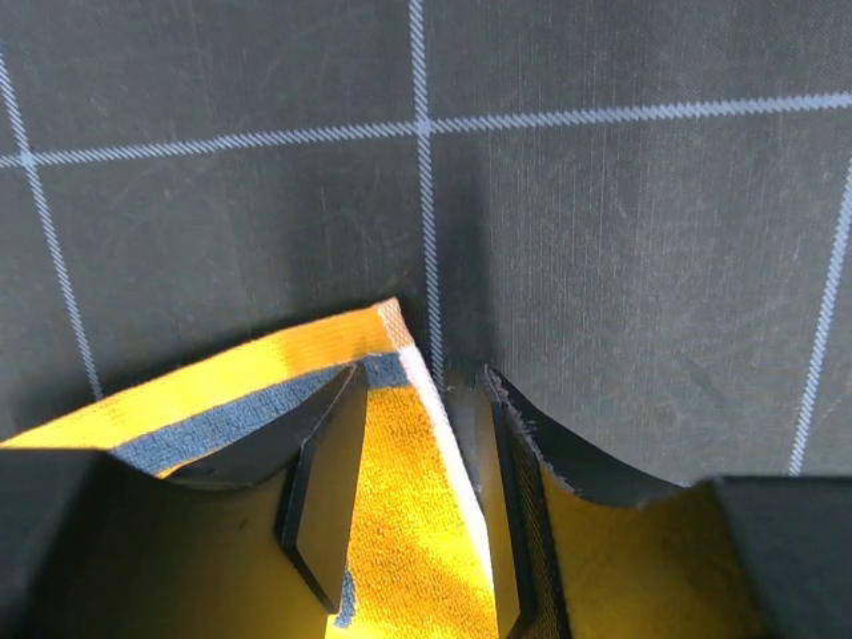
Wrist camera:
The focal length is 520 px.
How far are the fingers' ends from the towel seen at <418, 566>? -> Around 2.6 inches
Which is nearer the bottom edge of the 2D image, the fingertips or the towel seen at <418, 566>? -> The towel seen at <418, 566>
